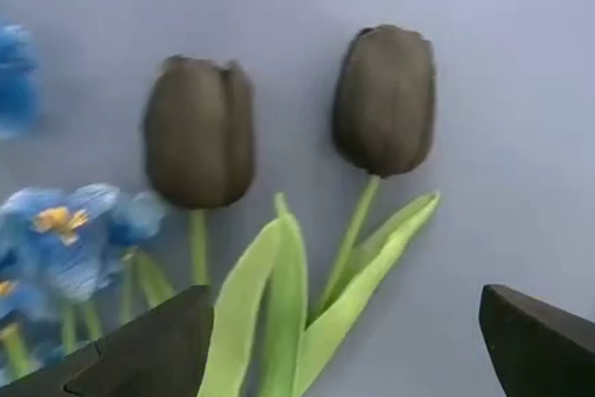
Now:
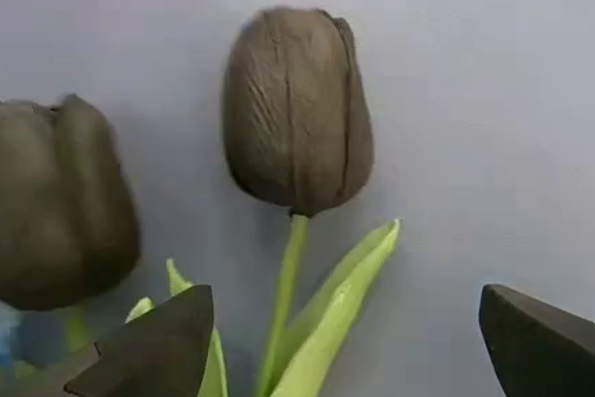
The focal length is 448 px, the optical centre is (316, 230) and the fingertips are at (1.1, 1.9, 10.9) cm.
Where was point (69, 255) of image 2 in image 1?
[219, 177]
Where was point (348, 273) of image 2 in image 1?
[396, 228]
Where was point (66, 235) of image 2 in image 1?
[220, 163]
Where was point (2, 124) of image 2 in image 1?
[190, 75]
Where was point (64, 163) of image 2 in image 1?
[227, 111]
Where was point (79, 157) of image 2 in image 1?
[236, 109]
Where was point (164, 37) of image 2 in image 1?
[296, 28]
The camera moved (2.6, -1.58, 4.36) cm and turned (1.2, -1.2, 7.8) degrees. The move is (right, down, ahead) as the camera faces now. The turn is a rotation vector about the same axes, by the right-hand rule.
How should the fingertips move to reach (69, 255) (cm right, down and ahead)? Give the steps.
Same point in image 1: (219, 177)
Lens distortion: small
With the camera's turn undone = (219, 177) rotated by (-1.2, 1.2, -7.8) degrees = (223, 200)
Disparity in x = 223 - 69 = 154 px
Pixels from centre = 223 - 316 = -93 px
Depth = (focal length · move right - pixels from centre · move ahead) / disparity = (448 · 2.6 - (-93) · 4.36) / 154 = (1164.8 - (-405.48)) / 154 = 1570.28 / 154 = 10.2 cm
Right of the camera = (x - centre x) · depth / focal length = (69 - 316) · 10.2 / 448 = -5.6 cm
Down from the camera = (y - centre y) · depth / focal length = (255 - 230) · 10.2 / 448 = 0.6 cm
From the fingertips = (right, down, depth) - fingertips = (-5.6, 0.6, 10.2) - (1.1, 1.9, 10.9) = (-6.7, -1.3, -0.7) cm
Between the fingers? no
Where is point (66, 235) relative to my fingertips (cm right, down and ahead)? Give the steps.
Same point in image 1: (220, 163)
Lens distortion: small
With the camera's turn undone = (220, 163) rotated by (-1.2, 1.2, -7.8) degrees = (222, 186)
Disparity in x = 222 - 66 = 156 px
Pixels from centre = 222 - 316 = -94 px
Depth = (focal length · move right - pixels from centre · move ahead) / disparity = (448 · 2.6 - (-94) · 4.36) / 156 = (1164.8 - (-409.84)) / 156 = 1574.64 / 156 = 10.1 cm
Right of the camera = (x - centre x) · depth / focal length = (66 - 316) · 10.1 / 448 = -5.6 cm
Down from the camera = (y - centre y) · depth / focal length = (235 - 230) · 10.1 / 448 = 0.1 cm
From the fingertips = (right, down, depth) - fingertips = (-5.6, 0.1, 10.1) - (1.1, 1.9, 10.9) = (-6.7, -1.8, -0.8) cm
Between the fingers? no
